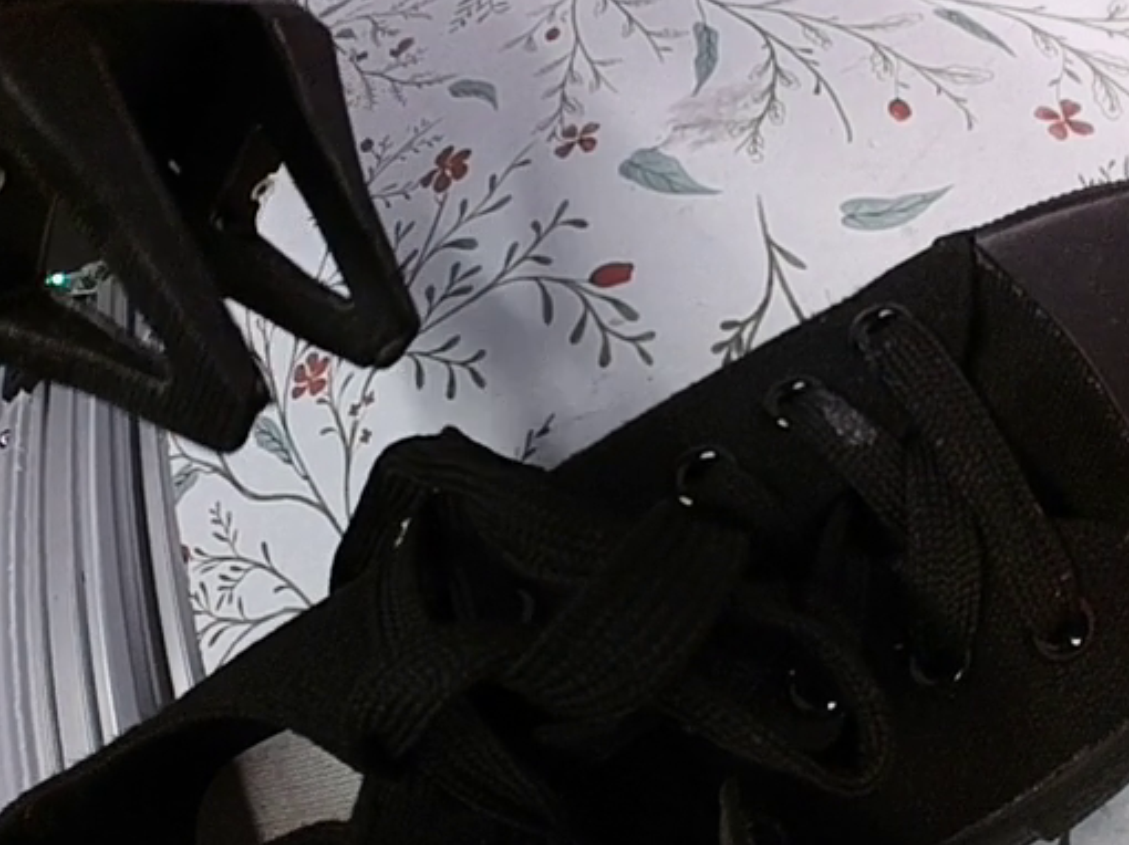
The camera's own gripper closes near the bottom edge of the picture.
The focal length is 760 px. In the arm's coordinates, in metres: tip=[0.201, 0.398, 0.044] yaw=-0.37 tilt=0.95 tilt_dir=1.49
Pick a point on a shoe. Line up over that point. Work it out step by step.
Shoe: pixel (824, 640)
Spot straight below the gripper: (633, 828)
Gap right in the image ≈ 0.029 m
Gap up in the image ≈ 0.022 m
Image right, in the arm's axes = (cos(yaw), sin(yaw)) = (cos(-0.37), sin(-0.37)) = (0.932, -0.362)
Image up, in the arm's axes = (-sin(yaw), cos(yaw)) = (0.362, 0.932)
Move = gap right × image right + gap up × image up = 0.029 × (0.932, -0.362) + 0.022 × (0.362, 0.932) = (0.035, 0.010) m
Goal = tip + move = (0.201, 0.398) + (0.035, 0.010) = (0.236, 0.408) m
Distance to move = √(0.035² + 0.010²) = 0.036 m
Lined up before moving (within 0.02 m)? 0.036 ≥ 0.02, so no
